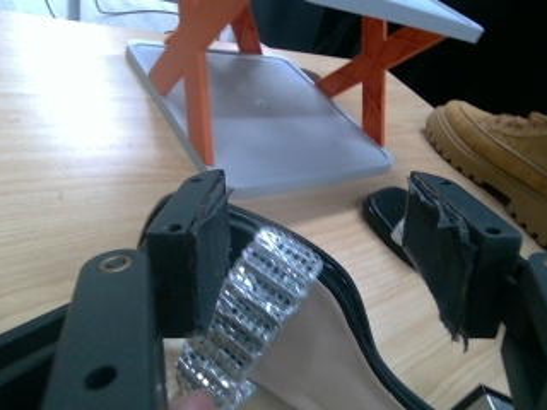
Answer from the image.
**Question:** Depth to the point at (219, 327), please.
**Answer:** ~15.0 cm

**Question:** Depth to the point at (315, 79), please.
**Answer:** ~56.7 cm

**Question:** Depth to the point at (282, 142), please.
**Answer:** ~38.6 cm

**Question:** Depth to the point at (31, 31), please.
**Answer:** ~39.5 cm

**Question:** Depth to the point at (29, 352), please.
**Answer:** ~6.8 cm

